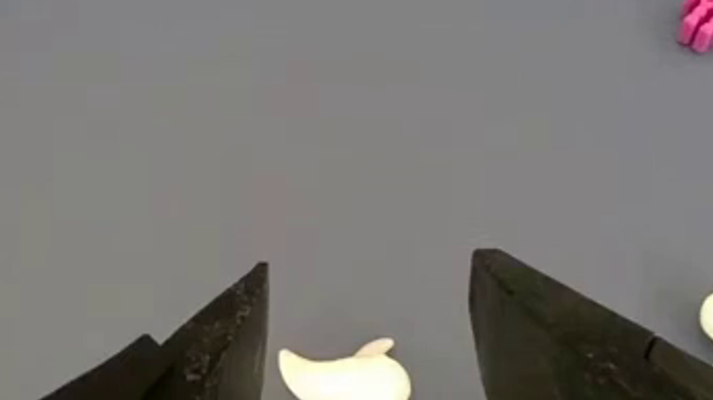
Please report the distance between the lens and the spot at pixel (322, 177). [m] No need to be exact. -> 0.19m
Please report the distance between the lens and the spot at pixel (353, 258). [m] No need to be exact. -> 0.18m
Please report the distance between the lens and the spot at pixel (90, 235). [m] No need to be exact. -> 0.18m
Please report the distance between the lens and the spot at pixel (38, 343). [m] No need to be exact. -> 0.16m
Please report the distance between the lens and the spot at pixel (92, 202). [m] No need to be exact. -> 0.19m
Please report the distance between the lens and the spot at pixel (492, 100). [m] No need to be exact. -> 0.21m
